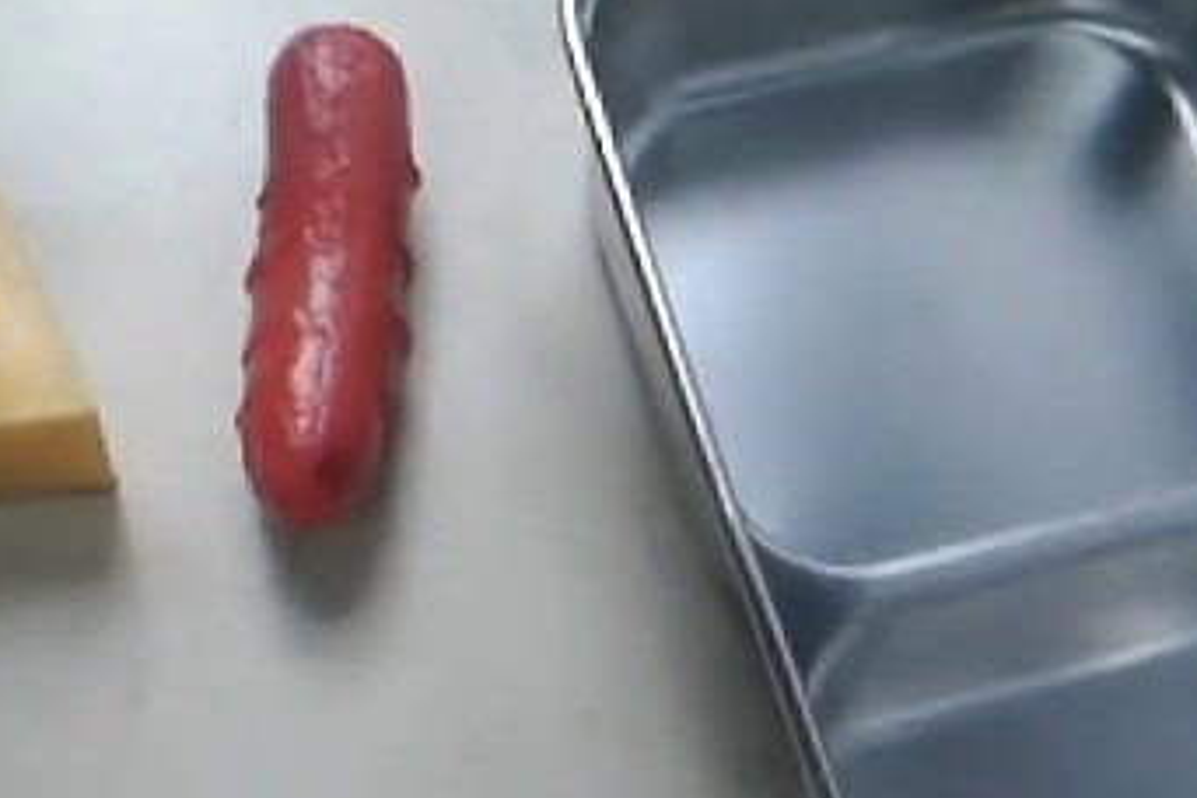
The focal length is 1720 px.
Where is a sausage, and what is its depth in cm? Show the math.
Pixel: (327, 271)
Edge pixels: (317, 531), (344, 21)
Size in the image = sqrt((344 - 317)^2 + (531 - 21)^2) = 511 px
Physical size: about 9.7 cm
Distance from the camera = focal length * physical size / size in the image = 1720 * 9.7 / 511 = 32.6 cm
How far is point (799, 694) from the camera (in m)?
0.240
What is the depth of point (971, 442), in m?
0.325
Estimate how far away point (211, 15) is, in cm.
35.2
